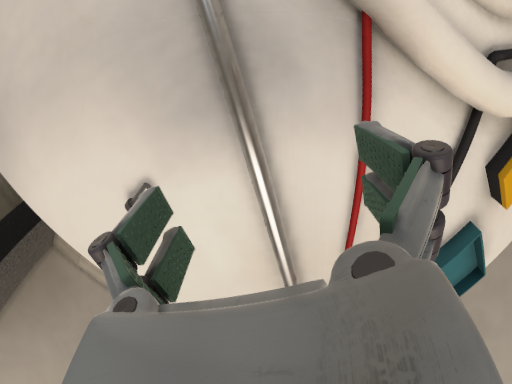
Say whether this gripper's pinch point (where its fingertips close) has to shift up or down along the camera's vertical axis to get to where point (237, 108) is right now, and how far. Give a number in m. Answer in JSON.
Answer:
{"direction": "up", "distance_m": 0.060}

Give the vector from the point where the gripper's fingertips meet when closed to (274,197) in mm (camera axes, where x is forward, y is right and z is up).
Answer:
(62, 11, -3)

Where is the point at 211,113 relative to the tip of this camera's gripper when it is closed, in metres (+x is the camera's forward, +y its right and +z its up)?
(0.041, -0.039, 0.062)

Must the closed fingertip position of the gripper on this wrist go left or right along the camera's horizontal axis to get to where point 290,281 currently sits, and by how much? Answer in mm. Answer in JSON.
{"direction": "right", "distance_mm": 33}

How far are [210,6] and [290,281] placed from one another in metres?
0.260

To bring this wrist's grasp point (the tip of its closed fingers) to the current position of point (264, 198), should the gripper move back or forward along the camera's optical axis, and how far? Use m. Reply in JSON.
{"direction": "forward", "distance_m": 0.058}

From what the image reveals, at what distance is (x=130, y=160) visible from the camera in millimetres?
189

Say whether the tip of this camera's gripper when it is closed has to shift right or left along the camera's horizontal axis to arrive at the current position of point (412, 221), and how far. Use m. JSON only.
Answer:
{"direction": "right", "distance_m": 0.033}

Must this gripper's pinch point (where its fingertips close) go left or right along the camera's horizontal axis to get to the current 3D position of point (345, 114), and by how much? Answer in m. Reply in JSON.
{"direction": "right", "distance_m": 0.066}

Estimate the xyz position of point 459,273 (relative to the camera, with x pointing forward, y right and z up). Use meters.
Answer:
(0.263, 0.340, -0.136)

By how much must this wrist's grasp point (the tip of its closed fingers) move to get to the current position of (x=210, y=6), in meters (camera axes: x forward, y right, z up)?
(-0.011, -0.035, 0.126)

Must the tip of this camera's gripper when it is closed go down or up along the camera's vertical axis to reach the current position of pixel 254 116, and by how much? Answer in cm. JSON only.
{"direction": "up", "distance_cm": 5.9}

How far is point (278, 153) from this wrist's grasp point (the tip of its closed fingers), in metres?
0.066

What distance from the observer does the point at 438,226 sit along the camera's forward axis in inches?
2.72

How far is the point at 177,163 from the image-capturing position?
0.624 ft

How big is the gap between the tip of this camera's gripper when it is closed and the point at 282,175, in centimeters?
6.9

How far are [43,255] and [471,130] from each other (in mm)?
2192

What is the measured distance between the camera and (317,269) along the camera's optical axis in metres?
0.248

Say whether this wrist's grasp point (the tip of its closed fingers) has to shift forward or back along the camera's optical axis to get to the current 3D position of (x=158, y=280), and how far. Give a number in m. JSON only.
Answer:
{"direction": "back", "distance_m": 0.026}
